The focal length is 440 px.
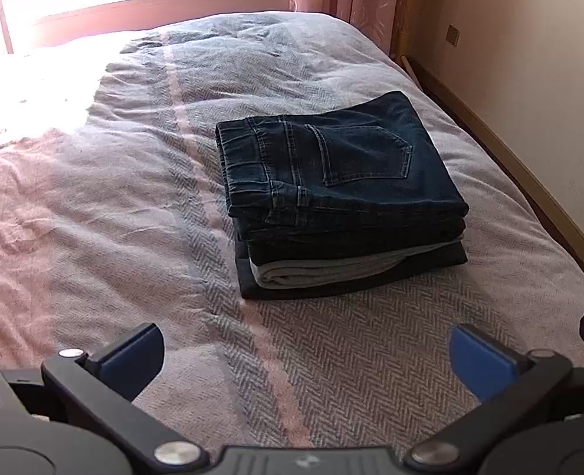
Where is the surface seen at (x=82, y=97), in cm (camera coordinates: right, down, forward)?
(-49.0, -32.1, 91.6)

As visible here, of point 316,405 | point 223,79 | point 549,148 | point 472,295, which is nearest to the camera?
point 316,405

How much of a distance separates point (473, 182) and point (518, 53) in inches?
42.89

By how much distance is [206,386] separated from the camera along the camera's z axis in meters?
0.499

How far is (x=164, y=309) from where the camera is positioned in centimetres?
57.7

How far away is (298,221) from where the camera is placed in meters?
0.532

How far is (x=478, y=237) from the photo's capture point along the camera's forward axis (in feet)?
2.198

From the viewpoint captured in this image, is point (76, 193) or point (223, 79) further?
point (223, 79)

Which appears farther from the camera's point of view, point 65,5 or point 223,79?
point 65,5

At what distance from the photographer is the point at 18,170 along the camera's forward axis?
0.747 metres

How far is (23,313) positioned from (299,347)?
0.400m

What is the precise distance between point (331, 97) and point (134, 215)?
0.493 m

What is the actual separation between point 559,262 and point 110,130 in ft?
2.896

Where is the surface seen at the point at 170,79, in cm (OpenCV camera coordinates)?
(-28.7, -36.8, 96.8)

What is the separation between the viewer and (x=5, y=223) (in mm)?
658

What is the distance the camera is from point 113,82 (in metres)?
0.962

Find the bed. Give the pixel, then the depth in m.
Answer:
(25, 229), 0.651 m

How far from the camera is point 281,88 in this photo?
940 millimetres
